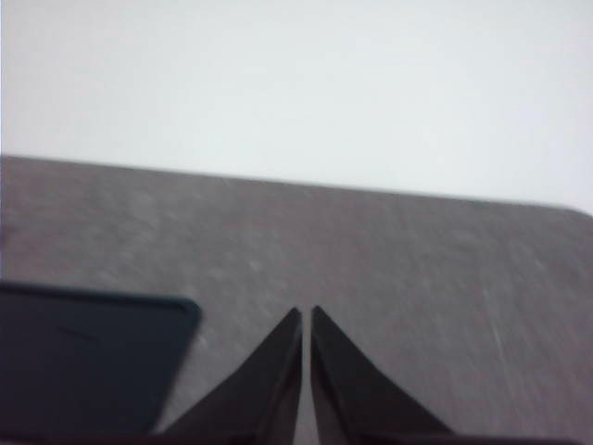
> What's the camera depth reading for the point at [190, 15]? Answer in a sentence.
Along the camera's viewing axis, the point at [190, 15] is 0.629 meters out.
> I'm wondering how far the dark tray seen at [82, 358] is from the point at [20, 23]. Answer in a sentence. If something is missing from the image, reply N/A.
The point at [20, 23] and the dark tray seen at [82, 358] sit about 0.568 meters from each other.
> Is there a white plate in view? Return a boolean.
false
